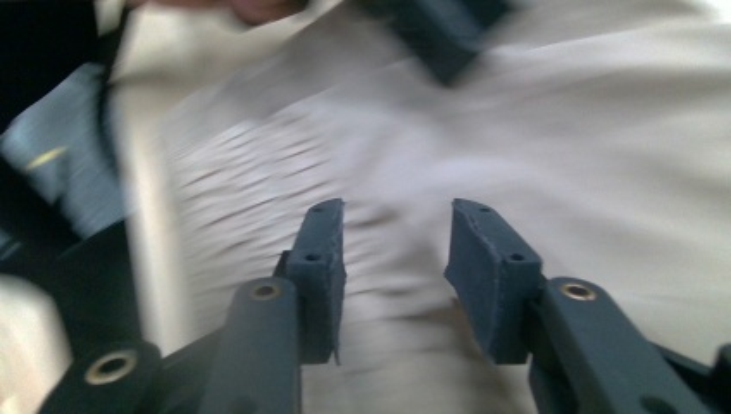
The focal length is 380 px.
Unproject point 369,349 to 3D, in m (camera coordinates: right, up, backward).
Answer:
(0.002, -0.053, -0.138)

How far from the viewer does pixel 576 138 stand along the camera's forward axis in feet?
0.55

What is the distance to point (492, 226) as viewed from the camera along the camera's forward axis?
8.7cm

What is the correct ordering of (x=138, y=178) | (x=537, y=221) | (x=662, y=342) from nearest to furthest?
(x=662, y=342)
(x=537, y=221)
(x=138, y=178)

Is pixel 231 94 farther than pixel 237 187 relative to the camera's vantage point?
Yes

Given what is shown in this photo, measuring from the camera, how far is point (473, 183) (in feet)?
0.54

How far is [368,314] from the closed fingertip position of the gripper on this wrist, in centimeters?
4.8

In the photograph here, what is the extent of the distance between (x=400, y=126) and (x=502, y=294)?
13.0cm

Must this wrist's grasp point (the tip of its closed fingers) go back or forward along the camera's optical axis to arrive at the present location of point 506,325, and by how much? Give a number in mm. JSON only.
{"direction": "back", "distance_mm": 36}

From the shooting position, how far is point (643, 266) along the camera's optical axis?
5.28 inches

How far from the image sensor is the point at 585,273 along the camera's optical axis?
137mm

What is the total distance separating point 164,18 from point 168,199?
0.612ft

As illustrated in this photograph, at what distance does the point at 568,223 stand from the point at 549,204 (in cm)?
1.1

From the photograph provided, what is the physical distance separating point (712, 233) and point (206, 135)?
237 mm

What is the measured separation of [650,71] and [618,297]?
119 mm

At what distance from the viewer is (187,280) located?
0.549 ft

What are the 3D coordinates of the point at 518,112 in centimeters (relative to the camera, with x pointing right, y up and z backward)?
(7.4, 4.5, -18.1)

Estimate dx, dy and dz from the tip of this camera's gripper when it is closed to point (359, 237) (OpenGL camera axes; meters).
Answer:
(-0.011, -0.007, -0.050)

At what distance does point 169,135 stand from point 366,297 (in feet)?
0.52

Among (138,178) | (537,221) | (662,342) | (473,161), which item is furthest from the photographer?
(138,178)

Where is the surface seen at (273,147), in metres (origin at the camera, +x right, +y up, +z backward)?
(-0.049, 0.031, -0.199)

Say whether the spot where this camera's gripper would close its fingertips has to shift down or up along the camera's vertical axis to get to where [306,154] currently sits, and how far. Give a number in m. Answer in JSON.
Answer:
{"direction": "up", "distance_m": 0.033}

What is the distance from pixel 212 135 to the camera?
214 mm

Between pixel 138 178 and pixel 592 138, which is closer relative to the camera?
pixel 592 138

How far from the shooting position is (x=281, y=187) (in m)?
0.18

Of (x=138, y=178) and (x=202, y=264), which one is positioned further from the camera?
(x=138, y=178)

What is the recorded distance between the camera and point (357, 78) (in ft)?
0.71
